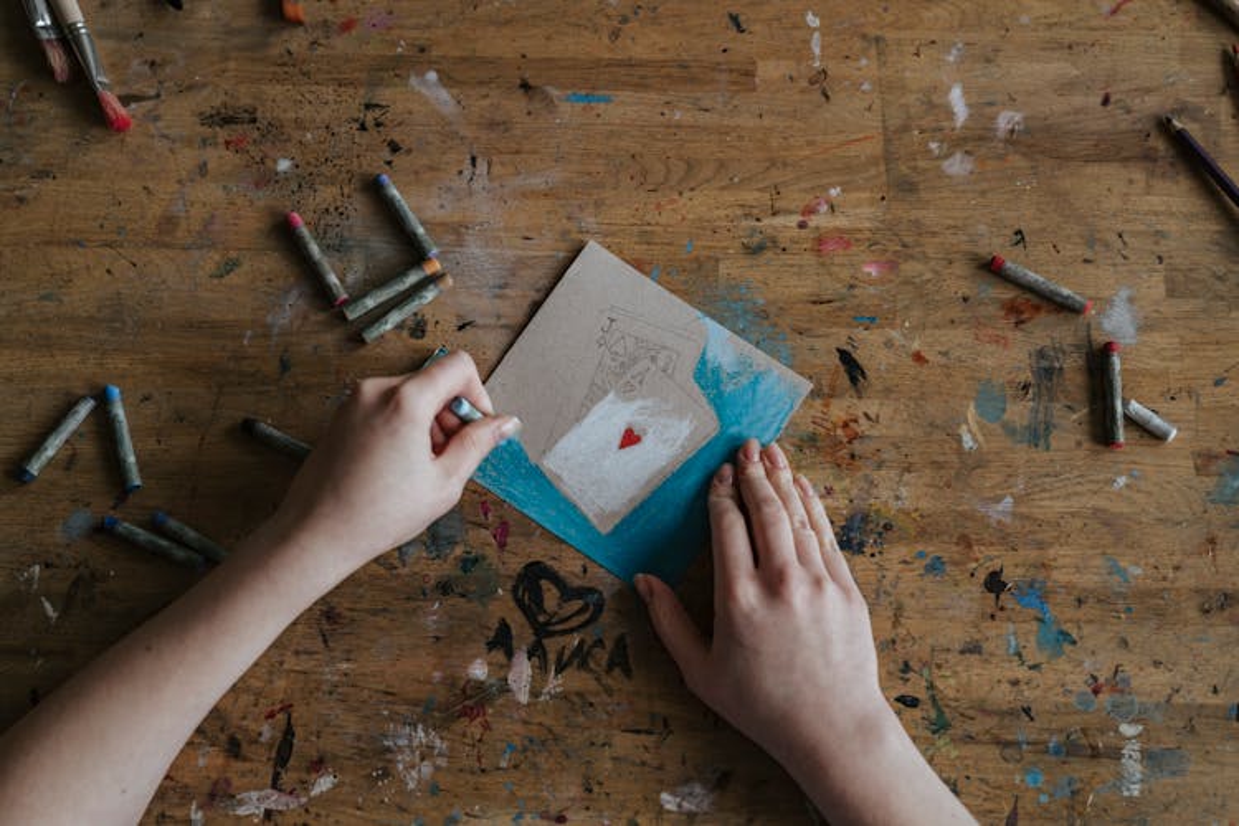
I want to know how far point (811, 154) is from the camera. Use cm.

67.7 cm or so.

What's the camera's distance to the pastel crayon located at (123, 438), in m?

About 0.639 m.

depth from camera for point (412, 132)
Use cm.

Approximately 67.3 cm.

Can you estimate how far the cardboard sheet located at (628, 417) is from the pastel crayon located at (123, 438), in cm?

Roughly 29.4 cm.

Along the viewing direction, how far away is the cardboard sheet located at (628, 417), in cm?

I'd estimate 65.4 cm.

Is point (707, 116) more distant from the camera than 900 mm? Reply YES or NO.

NO

